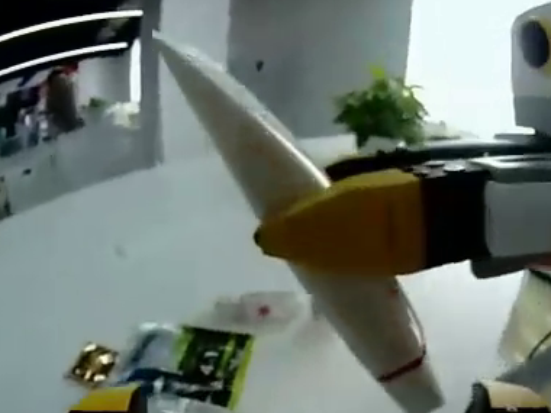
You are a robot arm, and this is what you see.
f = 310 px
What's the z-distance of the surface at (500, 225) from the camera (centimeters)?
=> 6.3
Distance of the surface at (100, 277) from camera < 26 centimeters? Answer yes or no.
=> No.
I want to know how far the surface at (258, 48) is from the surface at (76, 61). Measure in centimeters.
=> 355.7
